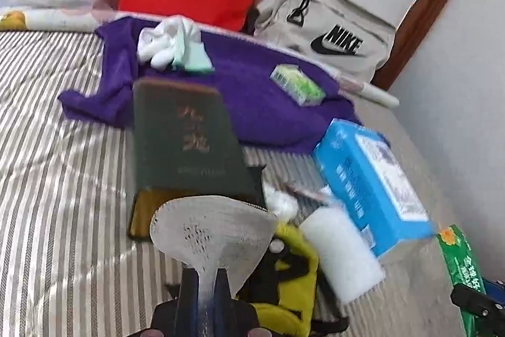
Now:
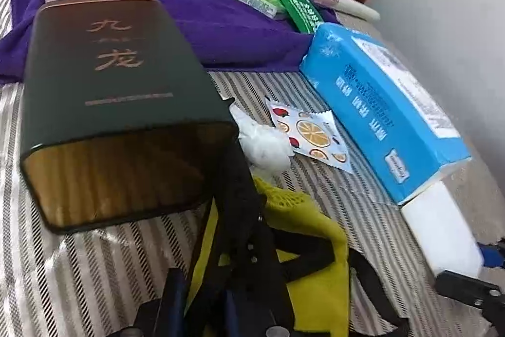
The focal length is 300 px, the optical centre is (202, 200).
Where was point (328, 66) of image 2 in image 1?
[333, 155]
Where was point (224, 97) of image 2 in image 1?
[255, 166]
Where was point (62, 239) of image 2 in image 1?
[134, 243]
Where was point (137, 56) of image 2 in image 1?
[206, 142]
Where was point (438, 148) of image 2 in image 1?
[400, 228]
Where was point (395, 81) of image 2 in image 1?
[380, 173]
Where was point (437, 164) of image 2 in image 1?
[395, 240]
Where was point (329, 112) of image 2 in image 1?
[328, 190]
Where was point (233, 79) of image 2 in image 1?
[261, 155]
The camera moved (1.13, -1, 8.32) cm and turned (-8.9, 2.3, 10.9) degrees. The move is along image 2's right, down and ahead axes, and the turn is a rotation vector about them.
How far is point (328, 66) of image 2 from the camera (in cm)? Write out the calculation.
Match in image 1: (333, 155)
Lens distortion: too large to triangulate
Depth ≈ 21.9 cm
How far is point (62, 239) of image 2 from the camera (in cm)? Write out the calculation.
Match in image 1: (134, 243)
Lens distortion: too large to triangulate
Depth ≈ 12.8 cm
